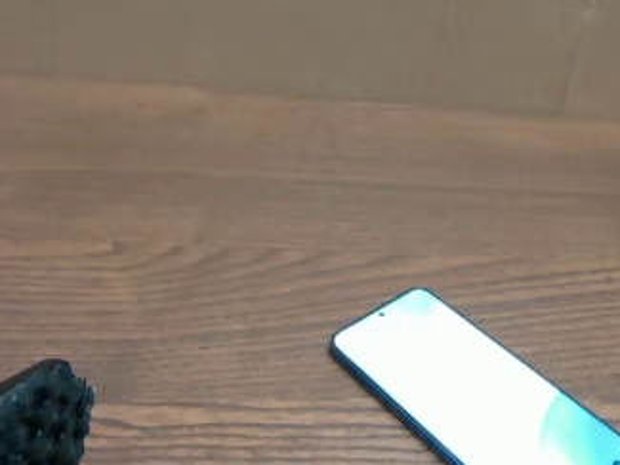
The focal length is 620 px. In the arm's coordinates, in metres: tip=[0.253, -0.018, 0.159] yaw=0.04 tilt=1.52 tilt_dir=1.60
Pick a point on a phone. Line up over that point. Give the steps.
Phone: pixel (531, 448)
Going straight down, the gripper lands: below the picture
Gap right in the picture: about 0.096 m
Gap up in the picture: about 0.120 m
Picture right, in the arm's axes = (cos(yaw), sin(yaw)) = (cos(0.04), sin(0.04)) = (0.999, 0.040)
Picture up, in the arm's axes = (-sin(yaw), cos(yaw)) = (-0.040, 0.999)
Move = gap right * picture right + gap up * picture up = 0.096 * (0.999, 0.040) + 0.120 * (-0.040, 0.999) = (0.091, 0.124) m
New position = tip + move = (0.253, -0.018) + (0.091, 0.124) = (0.344, 0.106) m
Length of the move = sqrt(0.091^2 + 0.124^2) = 0.154 m
Lined up before the move (within 0.02 m)? 0.154 >= 0.02, so no
